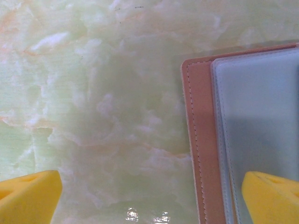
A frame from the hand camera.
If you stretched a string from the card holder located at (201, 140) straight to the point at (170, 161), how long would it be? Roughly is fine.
about 23 mm
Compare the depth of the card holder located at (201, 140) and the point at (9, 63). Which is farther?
the point at (9, 63)
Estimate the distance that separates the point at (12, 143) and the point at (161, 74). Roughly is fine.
about 115 mm
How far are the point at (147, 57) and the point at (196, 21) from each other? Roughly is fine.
about 36 mm
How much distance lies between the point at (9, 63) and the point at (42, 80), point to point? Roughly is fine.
about 31 mm
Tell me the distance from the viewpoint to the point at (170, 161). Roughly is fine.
about 109 mm
